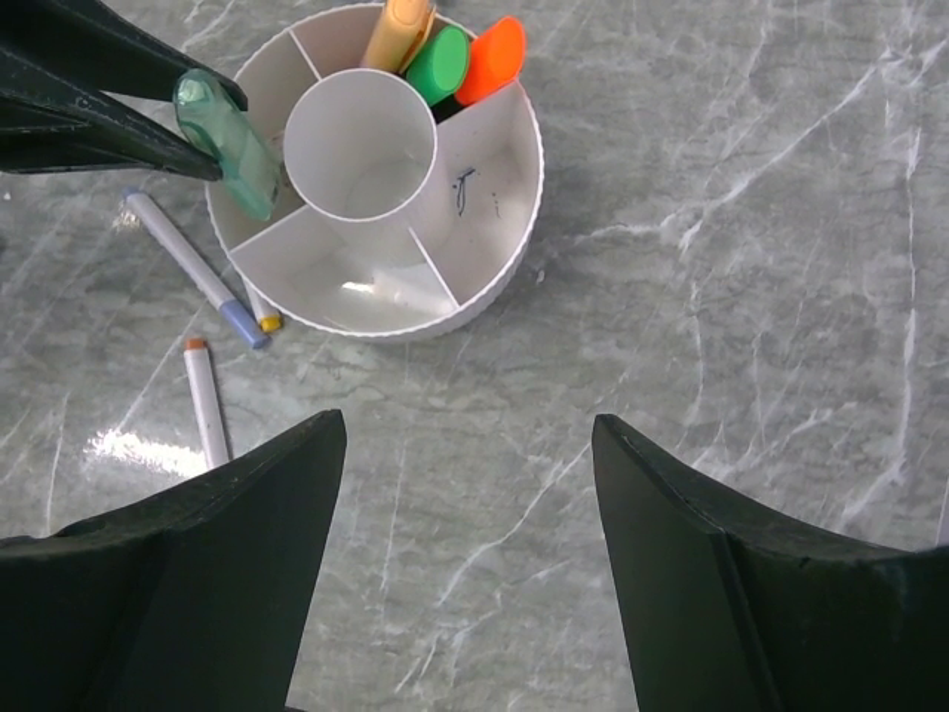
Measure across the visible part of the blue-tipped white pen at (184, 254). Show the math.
Physical span ≈ 12.7 cm
Edges: (127, 188), (263, 345)
Span in the image = √((263 - 127)² + (345 - 188)²) = 208 px
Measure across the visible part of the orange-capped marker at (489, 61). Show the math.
Physical span ≈ 2.1 cm
Edges: (471, 55), (520, 71)
Span in the image = √((520 - 471)² + (71 - 55)²) = 52 px
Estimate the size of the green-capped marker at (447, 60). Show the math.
Physical span ≈ 2.7 cm
Edges: (418, 89), (468, 40)
Span in the image = √((468 - 418)² + (89 - 40)²) = 70 px
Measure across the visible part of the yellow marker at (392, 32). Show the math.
Physical span ≈ 1.9 cm
Edges: (375, 25), (423, 45)
Span in the image = √((423 - 375)² + (45 - 25)²) = 52 px
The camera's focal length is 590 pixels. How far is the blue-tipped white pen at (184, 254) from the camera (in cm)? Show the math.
Distance from the camera = focal length · physical span / span in the image = 590 · 12.7 / 208 = 36.0 cm
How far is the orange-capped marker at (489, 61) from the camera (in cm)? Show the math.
Distance from the camera = focal length · physical span / span in the image = 590 · 2.1 / 52 = 23.8 cm
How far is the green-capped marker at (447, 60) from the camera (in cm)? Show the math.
Distance from the camera = focal length · physical span / span in the image = 590 · 2.7 / 70 = 22.8 cm
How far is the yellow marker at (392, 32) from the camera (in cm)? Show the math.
Distance from the camera = focal length · physical span / span in the image = 590 · 1.9 / 52 = 21.6 cm
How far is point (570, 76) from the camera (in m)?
0.35
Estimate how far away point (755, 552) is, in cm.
6.3
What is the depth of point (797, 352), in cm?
34.3
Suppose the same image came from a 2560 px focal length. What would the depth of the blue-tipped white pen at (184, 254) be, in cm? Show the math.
Distance from the camera = focal length · physical span / span in the image = 2560 · 12.7 / 208 = 156.3 cm
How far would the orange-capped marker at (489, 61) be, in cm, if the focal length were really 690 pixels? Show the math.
Distance from the camera = focal length · physical span / span in the image = 690 · 2.1 / 52 = 27.9 cm
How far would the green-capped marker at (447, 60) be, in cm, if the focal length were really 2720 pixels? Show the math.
Distance from the camera = focal length · physical span / span in the image = 2720 · 2.7 / 70 = 104.9 cm
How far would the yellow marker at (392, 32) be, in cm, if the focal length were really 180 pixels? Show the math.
Distance from the camera = focal length · physical span / span in the image = 180 · 1.9 / 52 = 6.6 cm
